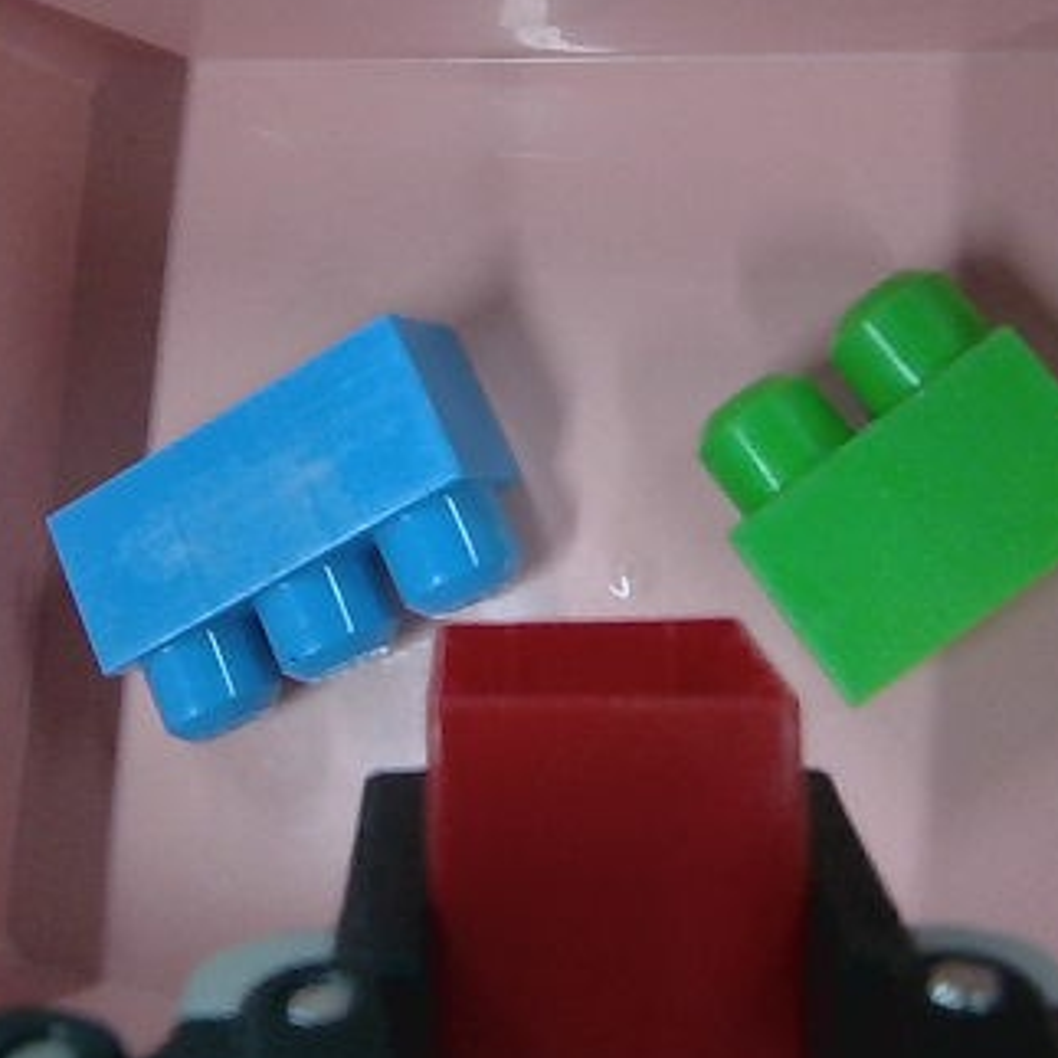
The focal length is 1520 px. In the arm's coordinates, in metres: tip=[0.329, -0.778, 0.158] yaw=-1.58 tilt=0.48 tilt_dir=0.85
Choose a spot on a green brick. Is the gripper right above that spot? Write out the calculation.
Green brick: at (895, 529)
Spot straight below the gripper: (597, 862)
Error right in the picture ≈ 0.019 m
Error up in the picture ≈ 0.039 m
Picture right, in the arm's axes = (cos(yaw), sin(yaw)) = (cos(-1.58), sin(-1.58)) = (-0.009, -1.000)
Picture up, in the arm's axes = (-sin(yaw), cos(yaw)) = (1.000, -0.009)
Move = error right × picture right + error up × picture up = 0.019 × (-0.009, -1.000) + 0.039 × (1.000, -0.009) = (0.039, -0.019) m
New position = tip + move = (0.329, -0.778) + (0.039, -0.019) = (0.368, -0.797) m
Length of the move = √(0.039² + (-0.019)²) = 0.043 m
Lined up (within 0.02 m)? 0.043 ≥ 0.02, so no
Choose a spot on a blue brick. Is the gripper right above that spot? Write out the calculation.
Blue brick: at (257, 551)
Spot straight below the gripper: (597, 862)
Error right in the picture ≈ -0.111 m
Error up in the picture ≈ 0.040 m
Picture right, in the arm's axes = (cos(yaw), sin(yaw)) = (cos(-1.58), sin(-1.58)) = (-0.009, -1.000)
Picture up, in the arm's axes = (-sin(yaw), cos(yaw)) = (1.000, -0.009)
Move = error right × picture right + error up × picture up = -0.111 × (-0.009, -1.000) + 0.040 × (1.000, -0.009) = (0.041, 0.111) m
New position = tip + move = (0.329, -0.778) + (0.041, 0.111) = (0.370, -0.667) m
Length of the move = √(0.041² + 0.111²) = 0.118 m
Lined up (within 0.02 m)? 0.118 ≥ 0.02, so no
